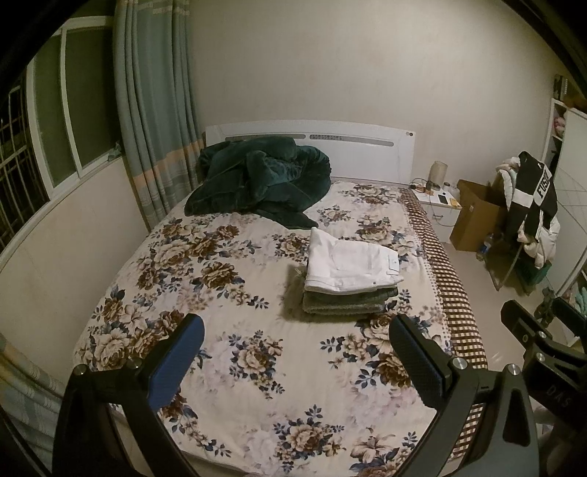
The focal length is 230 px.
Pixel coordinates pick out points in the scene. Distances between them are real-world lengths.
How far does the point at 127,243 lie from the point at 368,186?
6.033ft

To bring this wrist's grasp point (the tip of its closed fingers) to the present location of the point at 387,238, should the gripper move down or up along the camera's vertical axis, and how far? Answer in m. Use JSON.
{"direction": "up", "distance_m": 0.094}

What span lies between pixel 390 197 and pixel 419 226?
37.3 cm

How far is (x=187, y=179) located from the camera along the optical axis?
1719mm

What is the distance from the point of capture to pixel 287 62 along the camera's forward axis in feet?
4.38

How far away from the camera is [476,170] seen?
5.292 feet

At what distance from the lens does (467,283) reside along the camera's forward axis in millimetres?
1510

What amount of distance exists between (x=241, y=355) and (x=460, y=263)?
78.91 inches

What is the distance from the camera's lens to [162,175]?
138.6 centimetres

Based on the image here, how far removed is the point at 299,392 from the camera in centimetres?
59.5

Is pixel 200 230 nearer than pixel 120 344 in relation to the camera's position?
No

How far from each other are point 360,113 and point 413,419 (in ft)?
6.41

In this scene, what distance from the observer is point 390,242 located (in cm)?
113.6

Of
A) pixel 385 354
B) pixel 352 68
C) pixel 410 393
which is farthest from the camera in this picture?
pixel 352 68

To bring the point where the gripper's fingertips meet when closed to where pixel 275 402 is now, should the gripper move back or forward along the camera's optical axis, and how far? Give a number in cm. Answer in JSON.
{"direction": "forward", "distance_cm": 43.9}

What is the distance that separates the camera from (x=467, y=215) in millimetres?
1624

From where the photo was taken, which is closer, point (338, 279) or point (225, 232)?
point (338, 279)

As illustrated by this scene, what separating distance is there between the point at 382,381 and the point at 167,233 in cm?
130.1

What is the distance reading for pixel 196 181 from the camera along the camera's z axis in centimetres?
182.8

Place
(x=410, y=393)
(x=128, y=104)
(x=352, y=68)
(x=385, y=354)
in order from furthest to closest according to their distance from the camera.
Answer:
(x=352, y=68) → (x=128, y=104) → (x=385, y=354) → (x=410, y=393)

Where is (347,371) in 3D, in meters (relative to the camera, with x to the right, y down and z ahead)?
(0.165, 0.391, 0.639)

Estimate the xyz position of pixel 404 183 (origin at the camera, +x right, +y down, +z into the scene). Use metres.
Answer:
(0.970, -0.592, 1.794)

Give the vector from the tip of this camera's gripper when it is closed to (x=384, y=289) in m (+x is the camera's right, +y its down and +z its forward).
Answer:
(0.288, 0.094, 0.555)

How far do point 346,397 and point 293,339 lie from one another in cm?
27.0

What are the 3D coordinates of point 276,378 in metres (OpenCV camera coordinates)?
(-0.060, 0.407, 0.630)

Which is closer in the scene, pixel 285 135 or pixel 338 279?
pixel 338 279

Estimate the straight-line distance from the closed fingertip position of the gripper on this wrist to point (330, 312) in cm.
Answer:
66.9
